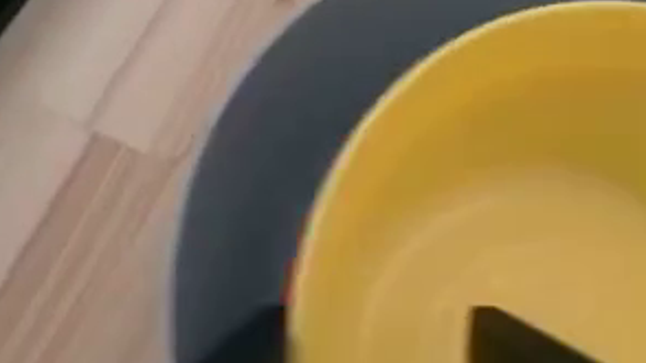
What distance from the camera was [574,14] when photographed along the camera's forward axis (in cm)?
11.8

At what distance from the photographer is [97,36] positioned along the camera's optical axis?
19.4cm

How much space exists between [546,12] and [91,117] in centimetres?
11.8

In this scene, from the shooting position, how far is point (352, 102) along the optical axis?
145 mm

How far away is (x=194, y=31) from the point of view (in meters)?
0.20

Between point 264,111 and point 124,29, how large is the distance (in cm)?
8.1

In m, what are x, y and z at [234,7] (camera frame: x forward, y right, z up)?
(0.199, -0.025, 0.048)

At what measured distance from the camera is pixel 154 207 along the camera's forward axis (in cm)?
17.7

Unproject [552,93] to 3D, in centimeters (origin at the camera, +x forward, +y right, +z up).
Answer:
(12.5, 4.0, 1.5)

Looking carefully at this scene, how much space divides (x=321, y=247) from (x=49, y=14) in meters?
0.13

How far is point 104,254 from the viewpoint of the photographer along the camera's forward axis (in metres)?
0.17

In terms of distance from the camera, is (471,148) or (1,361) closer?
(471,148)

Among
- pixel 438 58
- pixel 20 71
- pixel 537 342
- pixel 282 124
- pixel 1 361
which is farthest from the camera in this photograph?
pixel 20 71

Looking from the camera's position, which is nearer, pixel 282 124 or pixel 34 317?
pixel 282 124

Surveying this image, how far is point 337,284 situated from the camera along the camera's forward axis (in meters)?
0.12

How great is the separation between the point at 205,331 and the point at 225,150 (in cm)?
3.2

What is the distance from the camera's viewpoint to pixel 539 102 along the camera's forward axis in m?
0.13

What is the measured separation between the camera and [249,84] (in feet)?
0.42

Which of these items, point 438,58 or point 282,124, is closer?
point 438,58

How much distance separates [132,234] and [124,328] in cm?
2.3

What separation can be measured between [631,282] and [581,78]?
40 millimetres

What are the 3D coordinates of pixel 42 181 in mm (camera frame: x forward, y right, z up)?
(177, -70, 0)

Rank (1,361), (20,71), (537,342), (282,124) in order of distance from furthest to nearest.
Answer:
(20,71) > (1,361) > (282,124) > (537,342)
